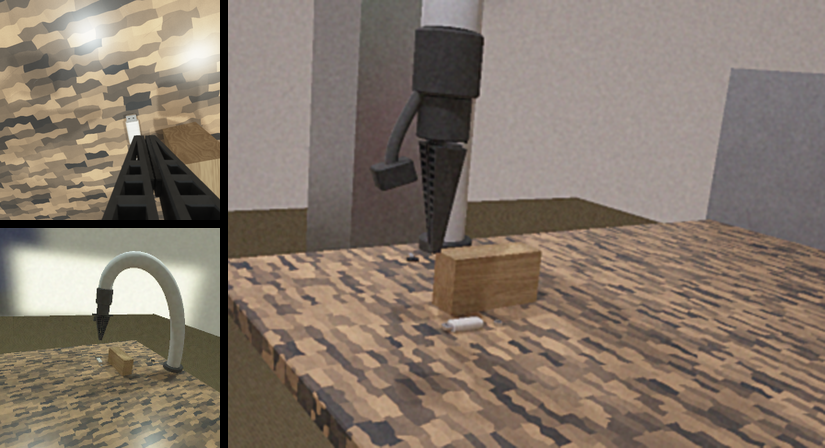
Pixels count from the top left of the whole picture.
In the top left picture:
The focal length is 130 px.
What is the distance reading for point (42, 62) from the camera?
0.571ft

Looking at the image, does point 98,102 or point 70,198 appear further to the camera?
point 70,198

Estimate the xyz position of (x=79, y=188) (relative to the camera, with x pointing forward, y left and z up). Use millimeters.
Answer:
(241, 54, -145)

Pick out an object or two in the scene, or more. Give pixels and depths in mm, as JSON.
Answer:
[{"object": "plug", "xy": [132, 126], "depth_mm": 173}, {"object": "block", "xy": [205, 159], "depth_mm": 108}]

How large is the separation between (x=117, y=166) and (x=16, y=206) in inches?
9.25

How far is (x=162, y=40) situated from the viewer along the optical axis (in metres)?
0.14

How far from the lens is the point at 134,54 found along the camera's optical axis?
0.15 metres

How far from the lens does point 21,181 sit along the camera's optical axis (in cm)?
25.4

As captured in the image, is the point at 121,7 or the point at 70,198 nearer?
the point at 121,7

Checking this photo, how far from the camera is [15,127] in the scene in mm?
214

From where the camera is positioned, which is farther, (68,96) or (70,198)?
(70,198)

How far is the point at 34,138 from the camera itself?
0.22 metres

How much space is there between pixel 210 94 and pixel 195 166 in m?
0.10

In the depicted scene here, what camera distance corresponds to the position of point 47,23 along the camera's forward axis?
0.519 feet

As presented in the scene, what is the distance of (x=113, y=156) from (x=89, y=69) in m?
0.14

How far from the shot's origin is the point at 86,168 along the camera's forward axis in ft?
0.73

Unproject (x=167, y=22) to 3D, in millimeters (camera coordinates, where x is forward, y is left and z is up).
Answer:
(137, -65, 98)

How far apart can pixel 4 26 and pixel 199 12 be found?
226 millimetres
